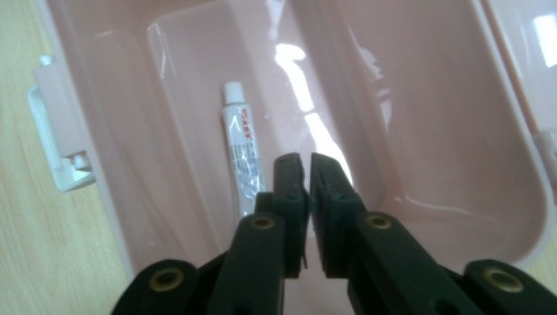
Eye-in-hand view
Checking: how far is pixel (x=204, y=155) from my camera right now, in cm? 22.0
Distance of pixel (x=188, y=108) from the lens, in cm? 22.0
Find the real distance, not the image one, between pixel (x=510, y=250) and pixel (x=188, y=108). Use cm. 20.7
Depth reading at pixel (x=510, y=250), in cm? 10.7
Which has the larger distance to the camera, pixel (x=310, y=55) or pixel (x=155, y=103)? pixel (x=310, y=55)
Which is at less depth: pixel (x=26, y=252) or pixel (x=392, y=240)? pixel (x=392, y=240)
